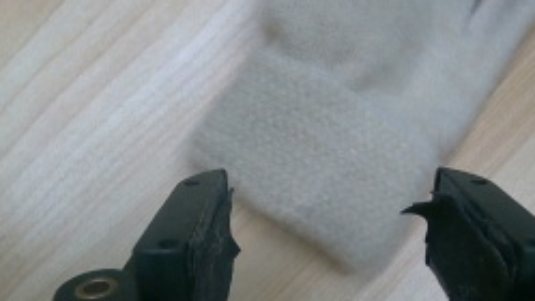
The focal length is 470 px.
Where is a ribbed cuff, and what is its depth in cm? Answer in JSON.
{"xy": [319, 173], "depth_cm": 15.2}
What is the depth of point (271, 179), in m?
0.15
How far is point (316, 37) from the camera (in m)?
0.16
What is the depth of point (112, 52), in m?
0.17
